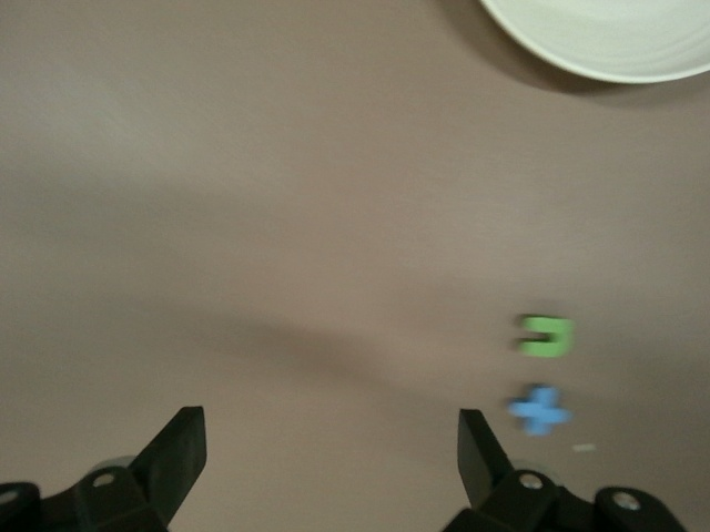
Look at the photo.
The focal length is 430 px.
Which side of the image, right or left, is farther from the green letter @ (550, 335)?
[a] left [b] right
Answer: [a]
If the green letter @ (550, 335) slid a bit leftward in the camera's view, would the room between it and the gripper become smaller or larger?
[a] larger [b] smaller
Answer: [b]
